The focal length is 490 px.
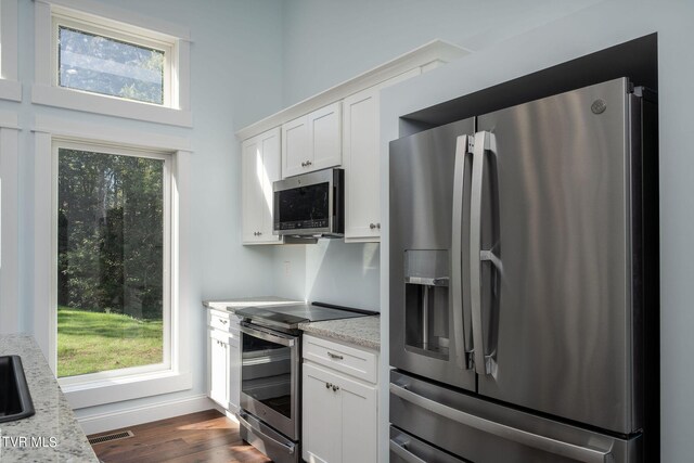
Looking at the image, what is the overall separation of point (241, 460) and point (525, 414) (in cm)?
216

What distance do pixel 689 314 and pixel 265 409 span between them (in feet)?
7.91

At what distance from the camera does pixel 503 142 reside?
1.44m

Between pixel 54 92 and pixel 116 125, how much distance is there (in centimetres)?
43

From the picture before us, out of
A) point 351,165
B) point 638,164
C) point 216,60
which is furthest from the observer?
point 216,60

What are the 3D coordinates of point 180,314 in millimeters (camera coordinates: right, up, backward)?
(-1299, -652, -3812)

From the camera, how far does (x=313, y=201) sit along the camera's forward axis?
9.95 ft

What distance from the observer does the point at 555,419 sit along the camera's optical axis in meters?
1.33

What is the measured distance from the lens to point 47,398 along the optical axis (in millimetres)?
1240

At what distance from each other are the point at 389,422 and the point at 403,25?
2.34 metres

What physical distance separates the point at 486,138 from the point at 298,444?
202cm

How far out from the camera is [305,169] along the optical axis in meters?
3.24

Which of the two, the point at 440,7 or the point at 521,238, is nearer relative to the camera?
the point at 521,238

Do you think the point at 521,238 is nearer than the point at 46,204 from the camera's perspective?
Yes

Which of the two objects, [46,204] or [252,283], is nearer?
[46,204]

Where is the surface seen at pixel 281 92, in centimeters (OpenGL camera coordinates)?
(-59, 125, -440)

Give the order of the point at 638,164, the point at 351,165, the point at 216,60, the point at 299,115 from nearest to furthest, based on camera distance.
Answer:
the point at 638,164
the point at 351,165
the point at 299,115
the point at 216,60

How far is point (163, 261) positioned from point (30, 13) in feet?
6.31

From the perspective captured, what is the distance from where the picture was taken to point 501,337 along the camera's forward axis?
1.44 metres

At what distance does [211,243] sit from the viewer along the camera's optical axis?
401 centimetres

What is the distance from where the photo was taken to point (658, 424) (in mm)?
1266

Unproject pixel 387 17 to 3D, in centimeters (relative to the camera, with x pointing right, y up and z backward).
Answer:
(27, 139, -318)

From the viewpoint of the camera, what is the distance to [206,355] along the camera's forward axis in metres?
3.90
